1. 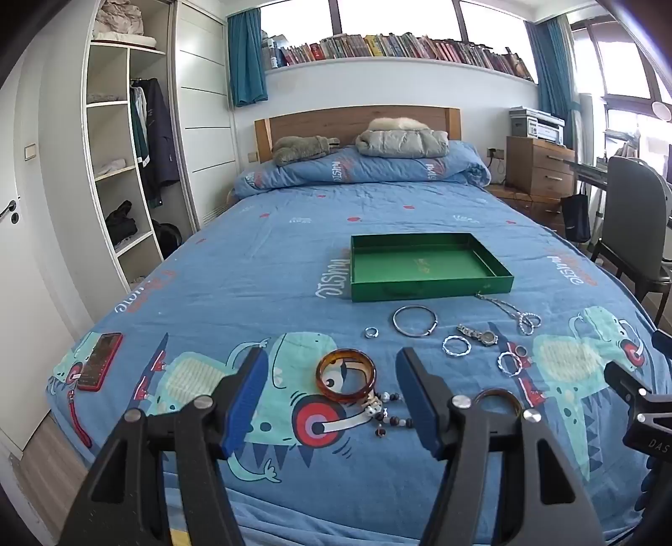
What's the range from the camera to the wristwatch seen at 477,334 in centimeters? 32.0cm
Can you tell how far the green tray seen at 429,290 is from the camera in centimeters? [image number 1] 40.2cm
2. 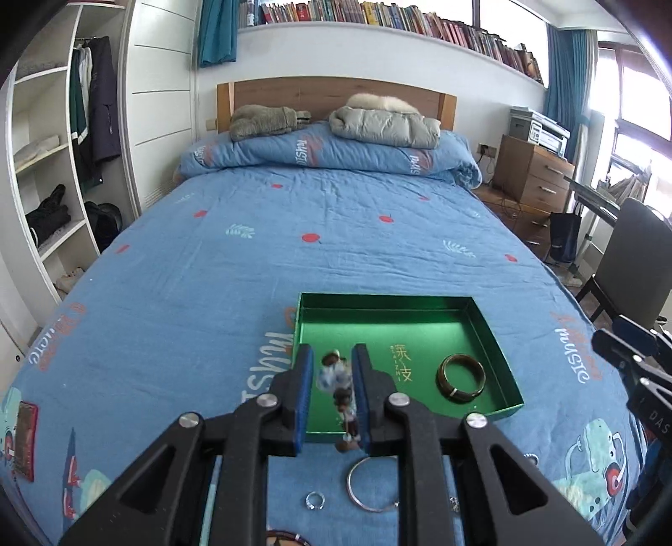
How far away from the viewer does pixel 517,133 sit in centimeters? 123.4cm
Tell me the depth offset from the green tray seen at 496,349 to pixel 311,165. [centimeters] 79.3cm
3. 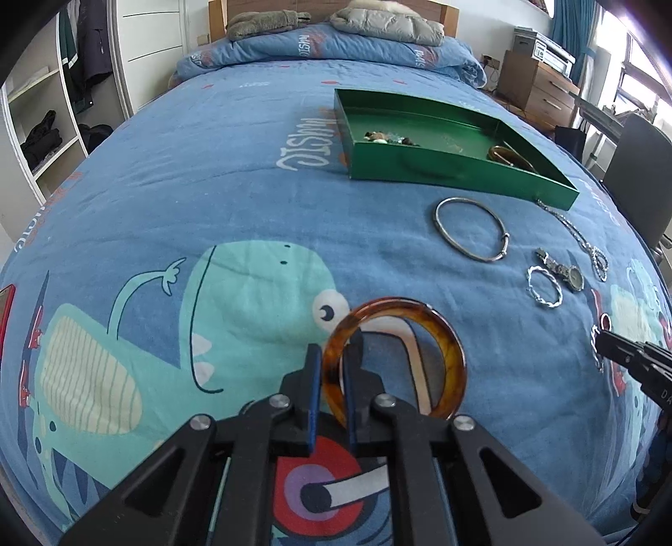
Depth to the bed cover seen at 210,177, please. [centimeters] 21.1cm
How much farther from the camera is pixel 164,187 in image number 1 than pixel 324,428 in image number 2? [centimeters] 102.4cm
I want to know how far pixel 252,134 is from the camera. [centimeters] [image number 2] 105.6cm
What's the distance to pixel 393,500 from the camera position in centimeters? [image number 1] 17.2cm
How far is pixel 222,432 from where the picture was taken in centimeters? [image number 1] 6.4cm
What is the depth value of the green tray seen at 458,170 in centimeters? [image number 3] 19.4cm
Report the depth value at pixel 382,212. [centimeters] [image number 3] 18.6cm
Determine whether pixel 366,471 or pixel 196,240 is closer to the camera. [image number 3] Pixel 366,471
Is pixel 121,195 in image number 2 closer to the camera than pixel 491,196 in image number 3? No
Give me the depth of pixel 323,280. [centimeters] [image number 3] 15.2cm
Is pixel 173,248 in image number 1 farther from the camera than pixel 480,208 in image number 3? Yes
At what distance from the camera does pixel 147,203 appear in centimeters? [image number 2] 110.0cm
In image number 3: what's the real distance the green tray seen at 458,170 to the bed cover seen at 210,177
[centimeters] 22.9cm
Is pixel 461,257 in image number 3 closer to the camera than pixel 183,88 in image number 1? Yes
